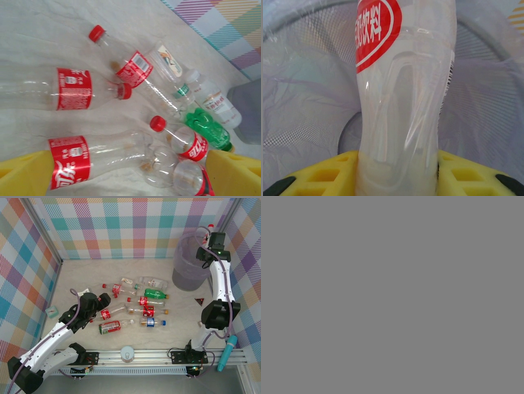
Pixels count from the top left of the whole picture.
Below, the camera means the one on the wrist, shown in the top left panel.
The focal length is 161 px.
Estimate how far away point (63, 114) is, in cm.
25.7
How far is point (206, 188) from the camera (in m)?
0.291
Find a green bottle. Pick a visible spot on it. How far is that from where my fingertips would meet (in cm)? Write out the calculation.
Where the fingertips would meet: pixel (129, 159), depth ≈ 9.3 cm
Green bottle: pixel (206, 128), depth ≈ 36.8 cm
Forward = object depth − fingertip depth = 36.8 − 9.3 = 27.5 cm
Right of the fingertips ≈ 17.9 cm
Down from the fingertips ≈ 3.5 cm
Distance = √(forward² + right² + down²) = √(27.5² + 17.9² + 3.5²) = 33.0 cm
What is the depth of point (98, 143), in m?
0.223
